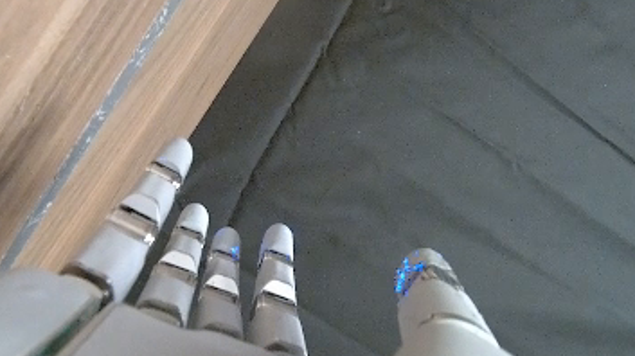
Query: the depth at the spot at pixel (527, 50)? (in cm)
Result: 58.7
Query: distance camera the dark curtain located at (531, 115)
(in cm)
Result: 58.4
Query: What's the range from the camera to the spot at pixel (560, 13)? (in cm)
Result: 59.8
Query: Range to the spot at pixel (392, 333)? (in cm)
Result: 53.6
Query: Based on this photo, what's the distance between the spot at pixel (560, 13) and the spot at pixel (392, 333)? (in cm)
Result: 43.2
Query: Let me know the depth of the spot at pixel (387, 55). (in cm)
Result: 55.0
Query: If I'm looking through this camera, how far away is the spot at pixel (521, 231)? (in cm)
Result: 57.5
